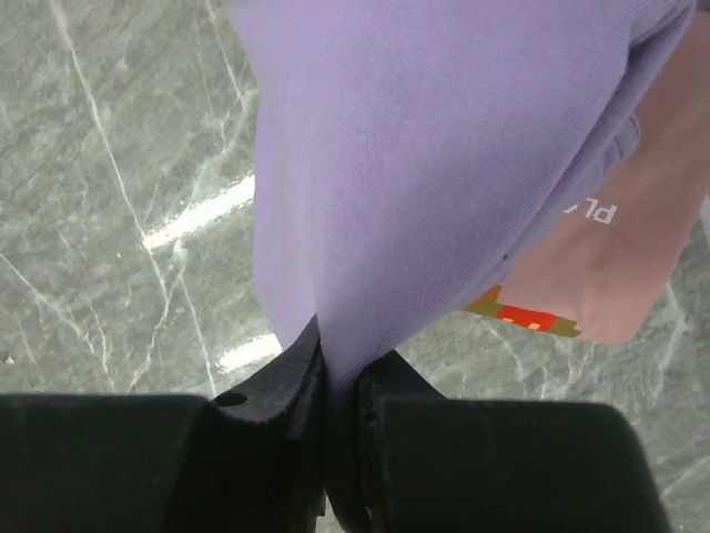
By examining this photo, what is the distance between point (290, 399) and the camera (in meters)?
0.075

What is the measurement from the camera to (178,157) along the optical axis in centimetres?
33.5

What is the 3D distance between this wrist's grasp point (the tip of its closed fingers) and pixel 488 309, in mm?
186

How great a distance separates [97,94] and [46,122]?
0.052 metres

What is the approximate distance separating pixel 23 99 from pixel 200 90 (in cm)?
14.7

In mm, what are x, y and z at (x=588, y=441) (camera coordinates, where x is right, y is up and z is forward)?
(16, -13, 32)

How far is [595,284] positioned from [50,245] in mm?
439

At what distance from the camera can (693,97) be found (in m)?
0.231

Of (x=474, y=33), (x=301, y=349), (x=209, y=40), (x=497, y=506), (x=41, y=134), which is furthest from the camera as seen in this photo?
(x=41, y=134)

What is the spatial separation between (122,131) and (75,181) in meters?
0.063

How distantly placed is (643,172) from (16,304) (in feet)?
1.712

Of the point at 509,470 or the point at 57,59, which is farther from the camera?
the point at 57,59

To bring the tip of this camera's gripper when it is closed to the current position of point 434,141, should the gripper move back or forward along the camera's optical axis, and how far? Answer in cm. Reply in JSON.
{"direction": "back", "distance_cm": 2.7}

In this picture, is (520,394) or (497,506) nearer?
(497,506)

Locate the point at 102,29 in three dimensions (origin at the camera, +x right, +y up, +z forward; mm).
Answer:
(-188, 169, 311)

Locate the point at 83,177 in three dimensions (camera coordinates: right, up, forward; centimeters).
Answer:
(-22.7, 7.1, 35.1)

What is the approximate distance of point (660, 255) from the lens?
27.0cm

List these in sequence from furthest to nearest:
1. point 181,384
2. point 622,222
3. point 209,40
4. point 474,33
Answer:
point 181,384, point 209,40, point 622,222, point 474,33

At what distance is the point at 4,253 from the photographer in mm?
385

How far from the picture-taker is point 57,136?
1.122 feet

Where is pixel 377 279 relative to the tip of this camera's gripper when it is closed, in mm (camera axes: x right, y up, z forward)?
(9, 15, -36)

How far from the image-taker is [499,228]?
114mm

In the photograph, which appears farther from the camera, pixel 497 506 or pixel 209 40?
pixel 209 40

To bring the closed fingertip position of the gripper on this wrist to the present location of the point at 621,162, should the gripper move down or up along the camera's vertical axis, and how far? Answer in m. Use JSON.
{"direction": "up", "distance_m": 0.080}

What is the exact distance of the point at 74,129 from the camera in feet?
1.110

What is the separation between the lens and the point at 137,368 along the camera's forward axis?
0.409m

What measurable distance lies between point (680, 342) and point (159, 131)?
432 millimetres
